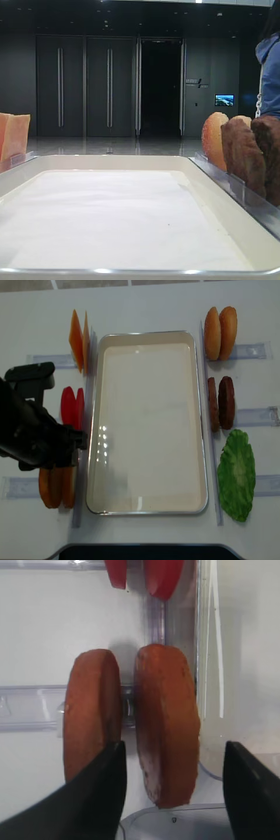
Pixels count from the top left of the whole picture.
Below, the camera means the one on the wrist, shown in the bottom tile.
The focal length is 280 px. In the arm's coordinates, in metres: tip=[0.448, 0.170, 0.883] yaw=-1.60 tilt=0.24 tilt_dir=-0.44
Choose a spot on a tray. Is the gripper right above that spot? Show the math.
Tray: pixel (266, 647)
Spot straight below the gripper: (174, 748)
Gap right in the picture ≈ 0.082 m
Gap up in the picture ≈ 0.042 m
Picture right, in the arm's axes = (cos(yaw), sin(yaw)) = (cos(-1.60), sin(-1.60)) = (-0.029, -1.000)
Picture up, in the arm's axes = (-sin(yaw), cos(yaw)) = (1.000, -0.029)
Move = gap right · picture right + gap up · picture up = 0.082 · (-0.029, -1.000) + 0.042 · (1.000, -0.029) = (0.040, -0.083) m
New position = tip + move = (0.448, 0.170) + (0.040, -0.083) = (0.488, 0.087) m
Length of the move = √(0.040² + (-0.083)²) = 0.092 m
Lined up (within 0.02 m)? 0.092 ≥ 0.02, so no
